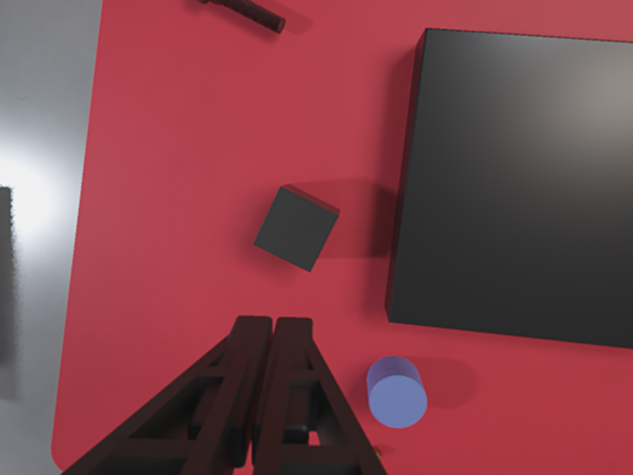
[request] What is the depth value of the spot at pixel (224, 234)? [mm] Answer in JSON.
[reply] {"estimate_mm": 229}
[request] The box at (516, 189) and the spot at pixel (7, 332): which is further from the camera? Answer in JSON.
[reply] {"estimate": "spot at pixel (7, 332)"}
[request] Distance of the spot at pixel (22, 315) from the lens? [mm] Answer in JSON.
[reply] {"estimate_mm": 247}
[request] What's the distance to the spot at pixel (177, 263) from the camera position? [mm] Answer in JSON.
[reply] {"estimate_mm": 234}
